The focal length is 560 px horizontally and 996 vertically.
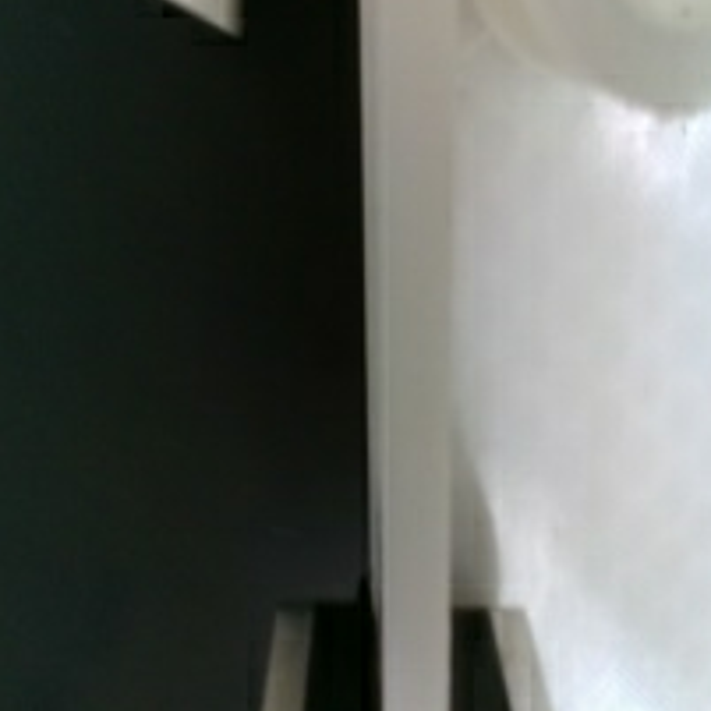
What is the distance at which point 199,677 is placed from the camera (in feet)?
0.503

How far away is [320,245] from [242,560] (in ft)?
0.170

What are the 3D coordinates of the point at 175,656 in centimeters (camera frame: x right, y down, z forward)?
(-4.9, 4.6, 15.2)

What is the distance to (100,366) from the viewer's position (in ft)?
0.465

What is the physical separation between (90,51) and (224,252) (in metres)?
0.040

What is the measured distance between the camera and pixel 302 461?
0.147m

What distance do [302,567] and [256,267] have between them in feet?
0.154

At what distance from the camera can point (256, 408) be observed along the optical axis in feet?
0.474

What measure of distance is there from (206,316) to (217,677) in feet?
0.184

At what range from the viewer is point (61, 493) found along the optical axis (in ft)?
0.478

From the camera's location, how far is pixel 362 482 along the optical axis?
14.8 centimetres

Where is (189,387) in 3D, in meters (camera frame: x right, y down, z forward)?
(-0.042, 0.005, 0.143)

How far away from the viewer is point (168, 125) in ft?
0.443

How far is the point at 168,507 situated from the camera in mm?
147

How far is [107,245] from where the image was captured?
5.44 inches

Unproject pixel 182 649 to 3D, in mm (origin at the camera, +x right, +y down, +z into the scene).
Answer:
(-47, 45, 152)

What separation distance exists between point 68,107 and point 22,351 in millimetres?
36
